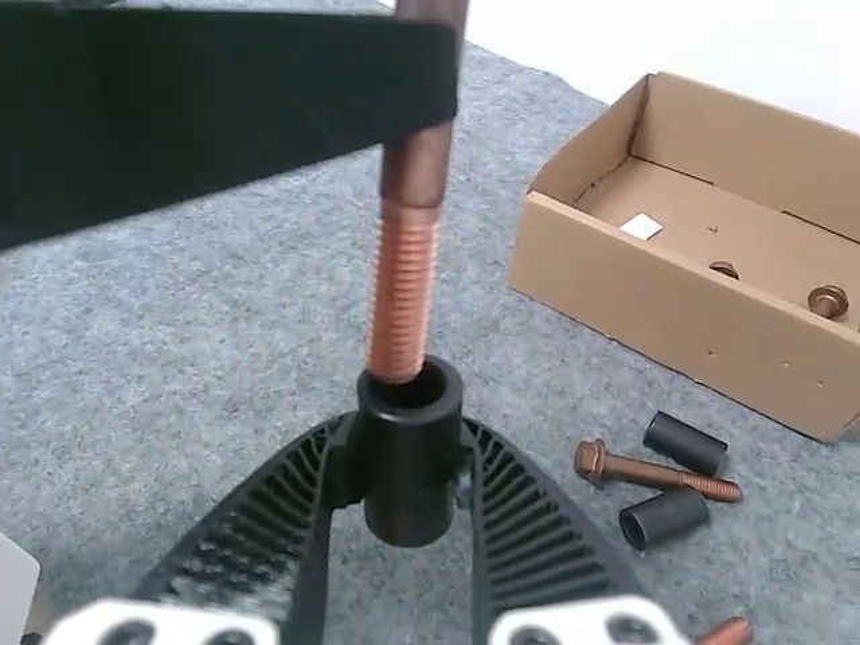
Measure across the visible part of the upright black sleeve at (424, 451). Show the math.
Actual span ≈ 2.0 cm
Edge pixels: (359, 454), (465, 450)
Apparent span = √((465 − 359)² + (454 − 450)²) = 106 px
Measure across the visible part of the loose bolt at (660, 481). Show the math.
Actual span ≈ 7.2 cm
Edge pixels: (575, 455), (726, 502)
Apparent span = √((726 − 575)² + (502 − 455)²) = 158 px
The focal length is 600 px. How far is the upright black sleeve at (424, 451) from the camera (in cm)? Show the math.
Depth = focal length × actual span ÷ apparent span = 600 × 2.0 ÷ 106 = 11.3 cm
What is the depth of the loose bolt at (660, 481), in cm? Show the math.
Depth = focal length × actual span ÷ apparent span = 600 × 7.2 ÷ 158 = 27.3 cm
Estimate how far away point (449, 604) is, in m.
0.25
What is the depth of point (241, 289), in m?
0.35
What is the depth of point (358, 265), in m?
0.37
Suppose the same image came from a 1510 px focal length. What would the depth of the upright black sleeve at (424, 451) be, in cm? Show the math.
Depth = focal length × actual span ÷ apparent span = 1510 × 2.0 ÷ 106 = 28.5 cm
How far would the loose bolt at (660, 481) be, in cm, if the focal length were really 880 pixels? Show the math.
Depth = focal length × actual span ÷ apparent span = 880 × 7.2 ÷ 158 = 40.1 cm
